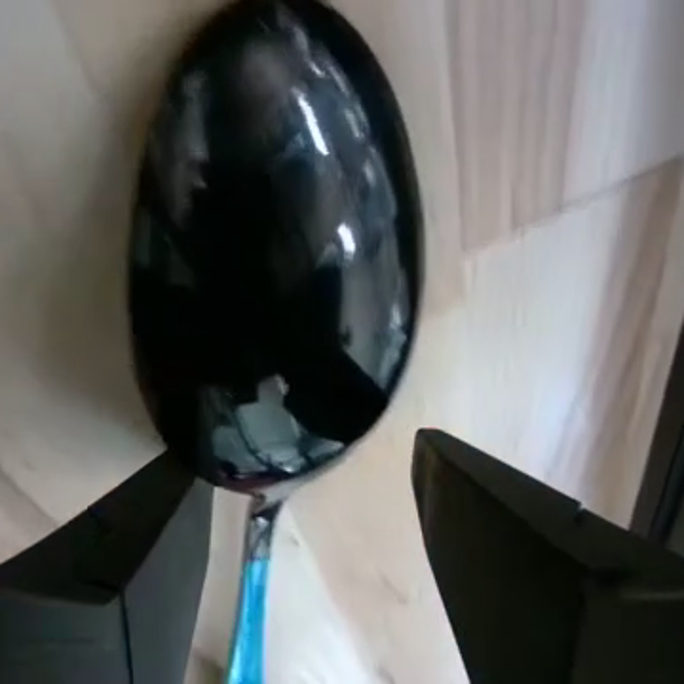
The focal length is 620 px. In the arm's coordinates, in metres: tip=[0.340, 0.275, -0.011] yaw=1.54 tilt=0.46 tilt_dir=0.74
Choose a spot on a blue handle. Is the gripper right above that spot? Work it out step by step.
Blue handle: at (253, 584)
Spot straight below the gripper: (297, 419)
Error right in the picture ~ -0.012 m
Error up in the picture ~ -0.040 m
Picture right, in the arm's axes = (cos(yaw), sin(yaw)) = (cos(1.54), sin(1.54)) = (0.031, 1.000)
Picture up, in the arm's axes = (-sin(yaw), cos(yaw)) = (-1.000, 0.031)
Move = error right * picture right + error up * picture up = -0.012 * (0.031, 1.000) + (-0.040) * (-1.000, 0.031) = (0.040, -0.013) m
Target = tip + move = (0.340, 0.275) + (0.040, -0.013) = (0.380, 0.262) m
Length of the move = sqrt(0.040**2 + (-0.013)**2) = 0.042 m
Lined up (within 0.02 m)? 0.042 >= 0.02, so no
